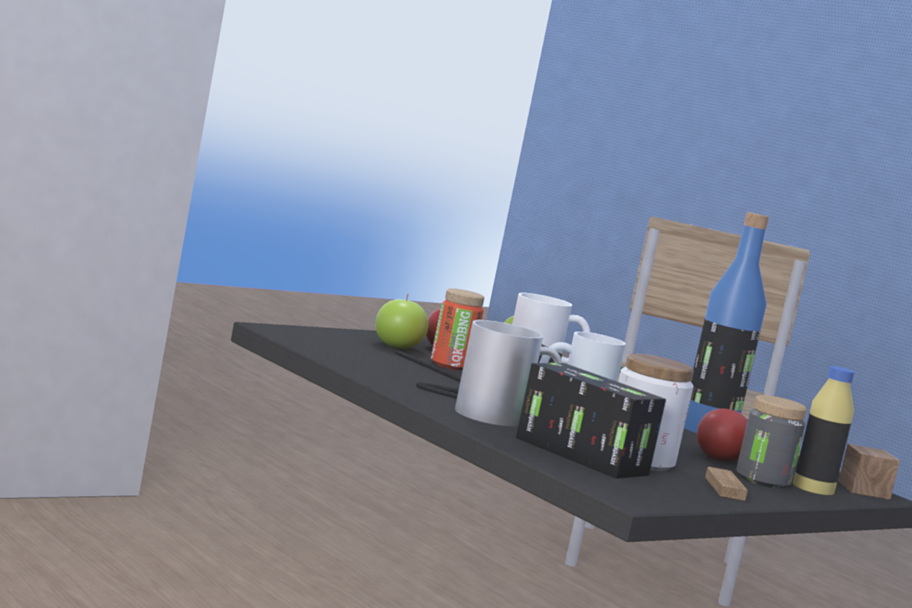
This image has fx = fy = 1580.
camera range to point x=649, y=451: 5.9ft
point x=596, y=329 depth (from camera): 22.4ft
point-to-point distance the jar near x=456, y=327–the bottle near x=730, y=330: 1.2ft
